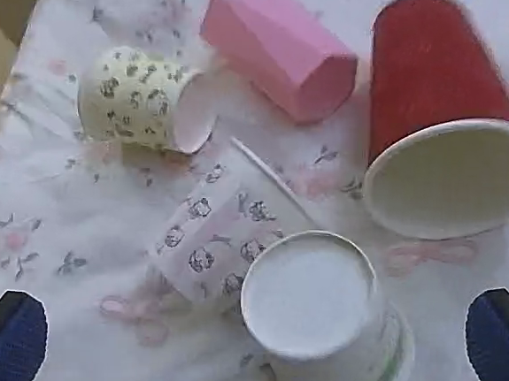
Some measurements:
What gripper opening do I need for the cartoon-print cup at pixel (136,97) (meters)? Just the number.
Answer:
0.055
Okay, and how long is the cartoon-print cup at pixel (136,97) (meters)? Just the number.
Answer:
0.089
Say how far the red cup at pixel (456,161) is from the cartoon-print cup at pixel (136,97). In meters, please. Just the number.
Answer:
0.189
